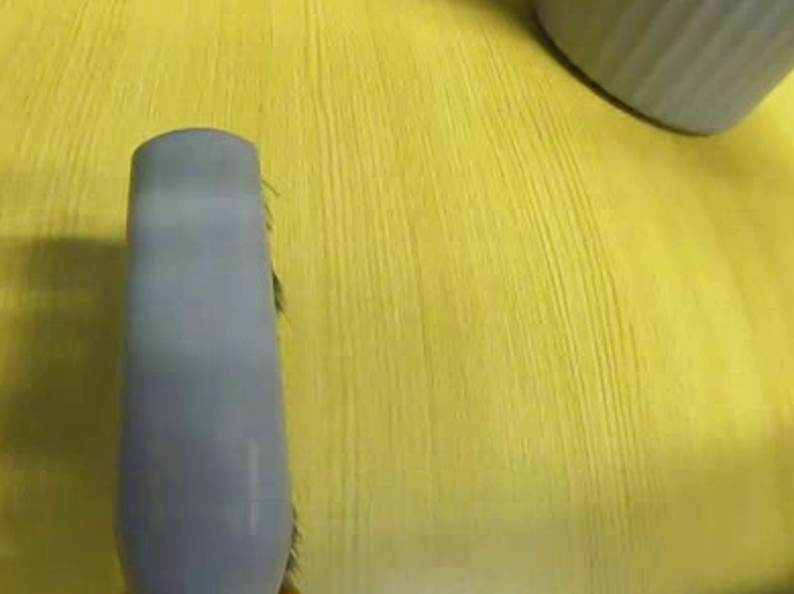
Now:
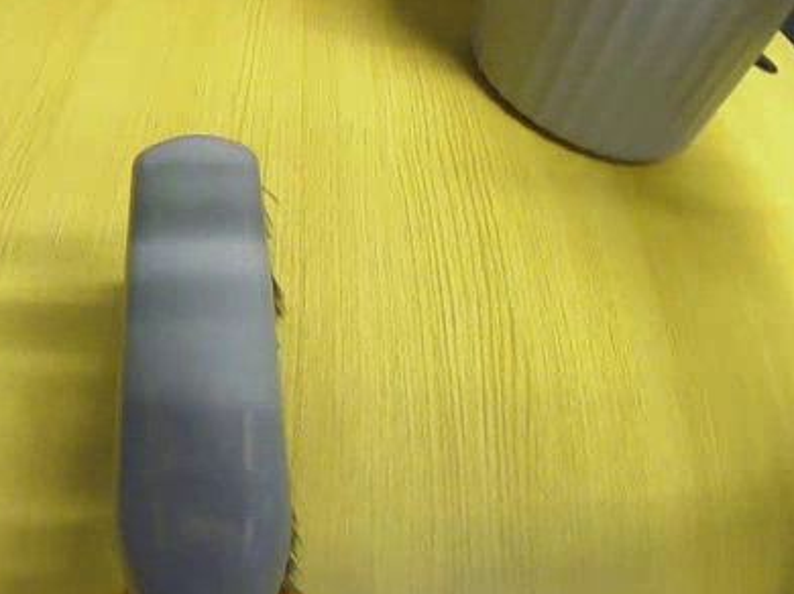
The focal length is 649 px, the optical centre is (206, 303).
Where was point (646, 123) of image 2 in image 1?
[716, 98]
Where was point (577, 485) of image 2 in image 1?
[679, 459]
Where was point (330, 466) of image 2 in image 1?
[465, 454]
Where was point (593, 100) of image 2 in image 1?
[665, 75]
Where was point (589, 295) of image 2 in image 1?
[672, 270]
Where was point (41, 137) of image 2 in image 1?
[95, 92]
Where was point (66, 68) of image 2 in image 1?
[109, 17]
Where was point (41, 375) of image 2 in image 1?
hidden
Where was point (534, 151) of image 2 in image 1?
[604, 122]
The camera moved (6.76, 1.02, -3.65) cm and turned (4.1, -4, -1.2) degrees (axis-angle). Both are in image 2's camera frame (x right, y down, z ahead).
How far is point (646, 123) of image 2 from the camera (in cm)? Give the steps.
Match in image 1: (716, 98)
Lens distortion: too large to triangulate
Estimated depth ≈ 32.2 cm
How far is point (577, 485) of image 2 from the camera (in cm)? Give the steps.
Match in image 1: (679, 459)
Lens distortion: too large to triangulate
Estimated depth ≈ 25.5 cm
